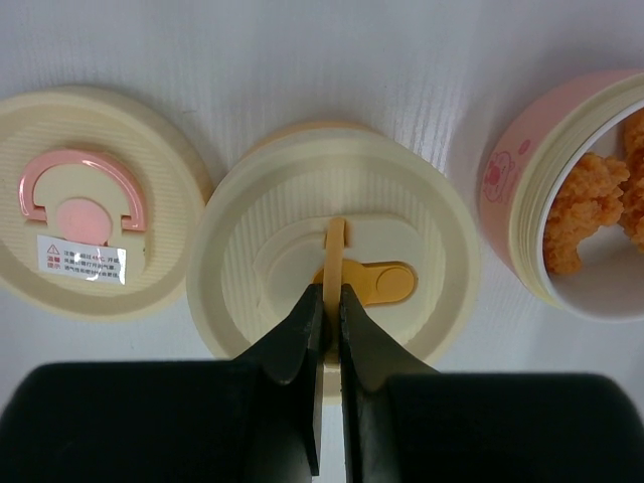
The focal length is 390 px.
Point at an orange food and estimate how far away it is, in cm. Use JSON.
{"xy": [587, 203], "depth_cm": 16.2}
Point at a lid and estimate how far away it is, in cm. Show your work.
Position in the image: (106, 188)
Edges: (106, 92), (106, 320)
Apparent size = 320 - 92 = 228 px
Physical size ≈ 11.4 cm
Depth = focal length * physical size / apparent size = 390 * 11.4 / 228 = 19.5 cm
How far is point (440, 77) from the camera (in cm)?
18.5
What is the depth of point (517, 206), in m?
0.171
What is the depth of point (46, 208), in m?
0.179
